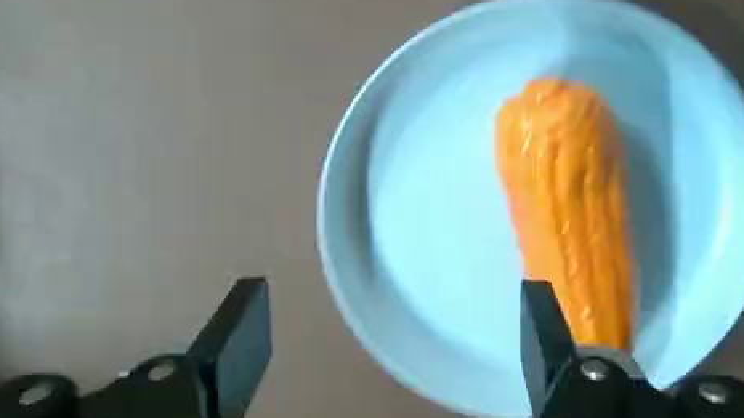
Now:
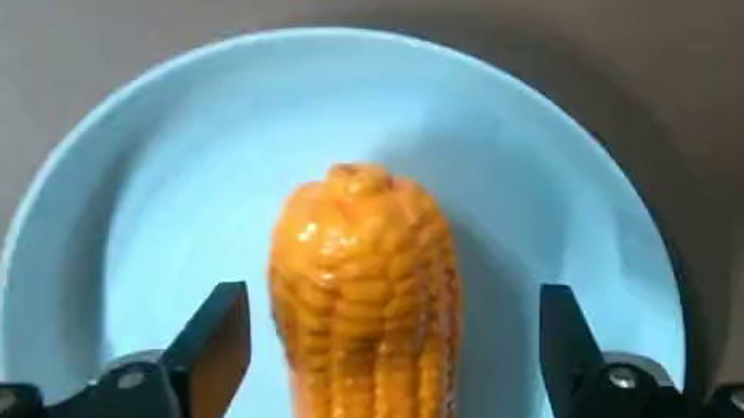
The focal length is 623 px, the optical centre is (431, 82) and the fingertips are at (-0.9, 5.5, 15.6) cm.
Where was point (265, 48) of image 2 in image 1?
[469, 19]
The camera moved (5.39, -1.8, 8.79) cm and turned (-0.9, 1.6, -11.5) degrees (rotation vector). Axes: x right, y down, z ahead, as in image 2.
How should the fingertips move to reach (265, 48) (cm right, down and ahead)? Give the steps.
Same point in image 1: (469, 19)
Lens distortion: small
Corrected for the turn = (469, 19) rotated by (0.9, -1.6, 11.5) degrees = (464, 16)
Disparity in x = 464 − 265 = 199 px
Pixels from centre = 464 − 431 = 33 px
Depth = (focal length × move right − pixels from centre × move ahead) ÷ disparity = (623 × 5.39 − 33 × 8.79) ÷ 199 = (3357.97 − 290.07) ÷ 199 = 3067.9 ÷ 199 = 15.4 cm
Right of the camera = (x − centre x) × depth ÷ focal length = (265 − 431) × 15.4 ÷ 623 = -4.1 cm
Down from the camera = (y − centre y) × depth ÷ focal length = (48 − 82) × 15.4 ÷ 623 = -0.8 cm
From the fingertips = (right, down, depth) − fingertips = (-4.1, -0.8, 15.4) − (-0.9, 5.5, 15.6) = (-3.2, -6.3, -0.2) cm
Would closing now pinch that exact spot? no
